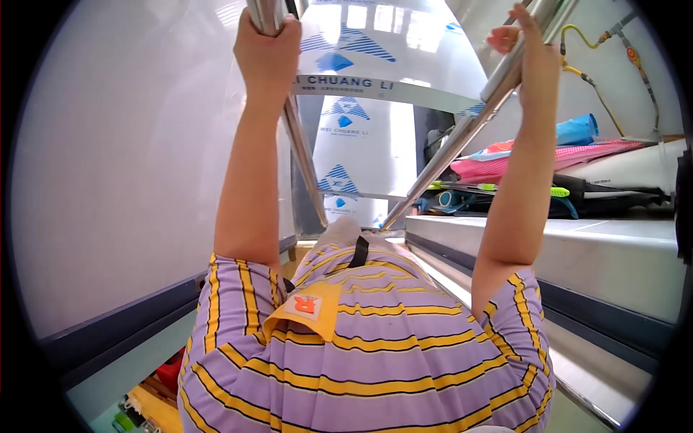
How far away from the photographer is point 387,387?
0.15 m

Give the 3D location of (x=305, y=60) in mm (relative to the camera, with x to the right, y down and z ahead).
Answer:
(-65, -201, 252)

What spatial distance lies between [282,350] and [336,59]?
35.3 cm

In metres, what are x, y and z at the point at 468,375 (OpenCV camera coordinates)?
(0.117, 0.171, 0.155)

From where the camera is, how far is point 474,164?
86.6 cm

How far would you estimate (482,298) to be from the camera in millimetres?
257

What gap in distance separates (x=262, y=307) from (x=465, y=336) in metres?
0.24

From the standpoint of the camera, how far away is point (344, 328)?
0.724 feet

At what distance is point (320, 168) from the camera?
676 millimetres

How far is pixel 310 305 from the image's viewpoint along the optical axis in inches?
9.15

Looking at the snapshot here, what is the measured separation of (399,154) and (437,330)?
1.871 ft

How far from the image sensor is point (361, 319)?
235 millimetres

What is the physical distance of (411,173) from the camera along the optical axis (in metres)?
0.68

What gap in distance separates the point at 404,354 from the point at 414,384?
0.04 metres

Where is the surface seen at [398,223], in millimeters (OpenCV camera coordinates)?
(301, 108, 1449)

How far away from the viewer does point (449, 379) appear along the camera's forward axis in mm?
156
